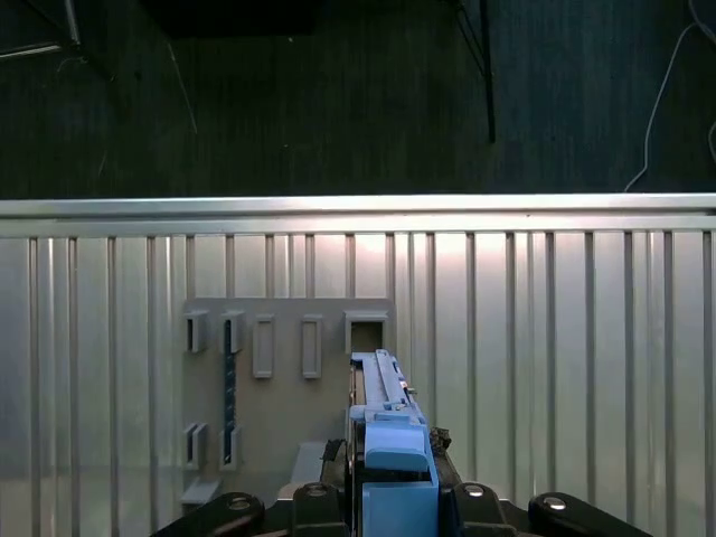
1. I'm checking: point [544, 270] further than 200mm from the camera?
Yes
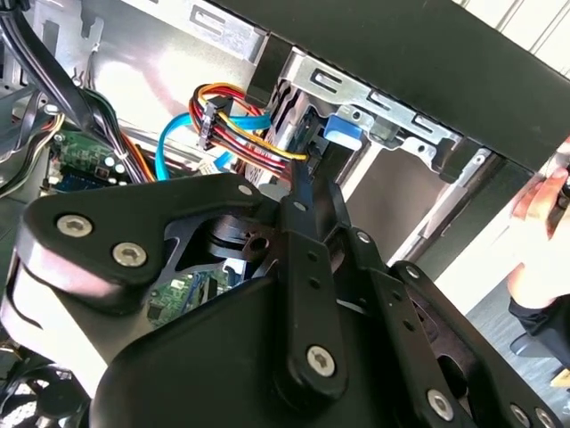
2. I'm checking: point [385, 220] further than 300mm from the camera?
No
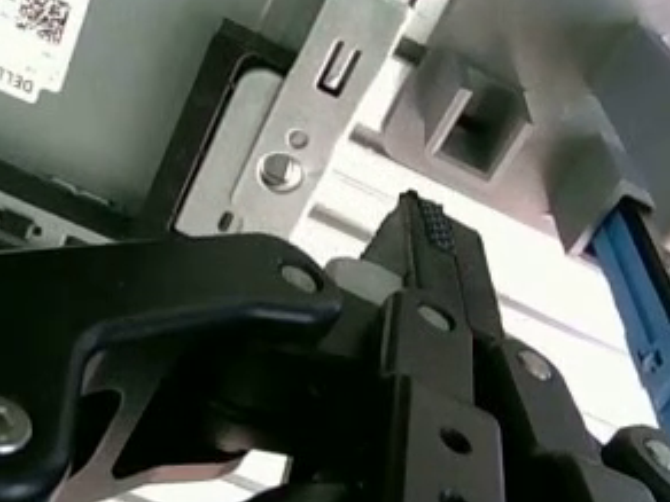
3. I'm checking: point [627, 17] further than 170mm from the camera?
Yes
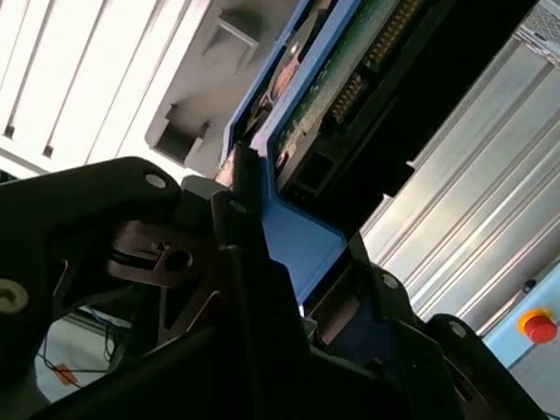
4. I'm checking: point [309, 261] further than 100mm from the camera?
Yes
